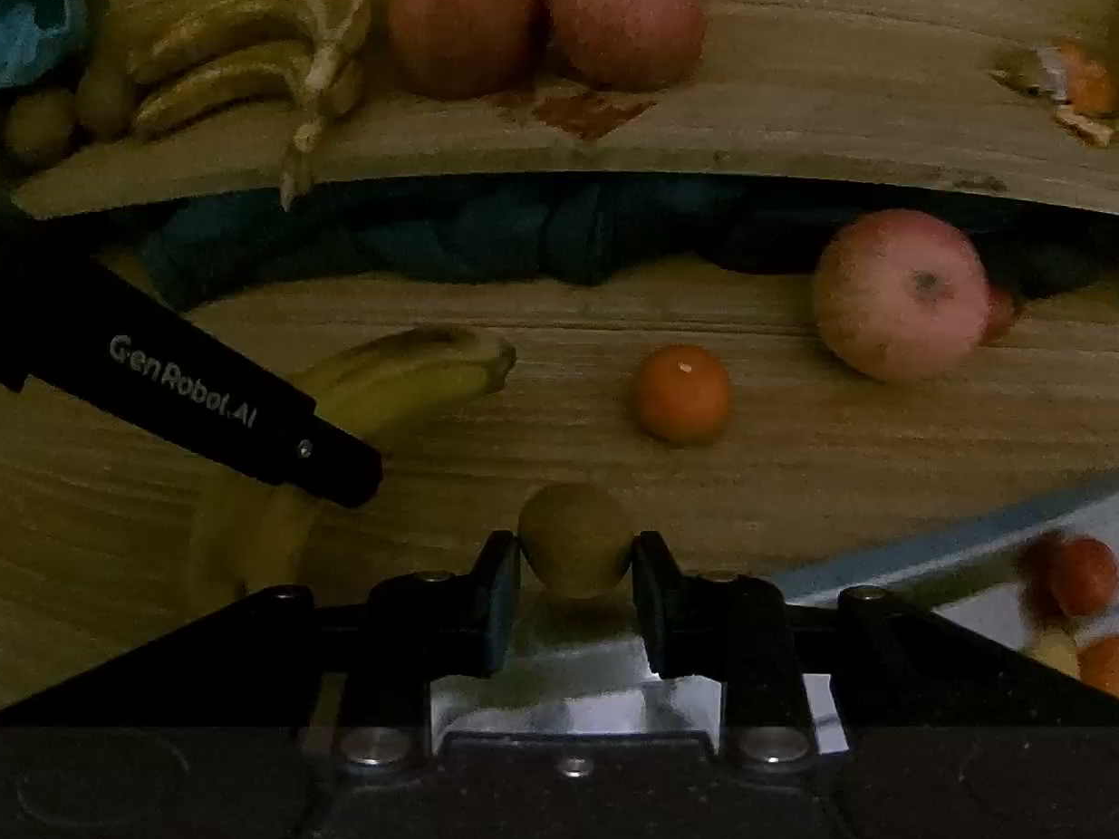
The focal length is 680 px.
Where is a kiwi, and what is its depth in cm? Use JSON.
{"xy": [575, 547], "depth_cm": 13.8}
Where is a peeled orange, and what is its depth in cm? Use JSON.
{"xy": [1073, 84], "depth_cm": 23.9}
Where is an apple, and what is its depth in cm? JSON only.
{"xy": [901, 295], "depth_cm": 20.2}
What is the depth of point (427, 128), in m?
0.260
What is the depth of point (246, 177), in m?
0.264
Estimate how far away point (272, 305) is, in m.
0.299
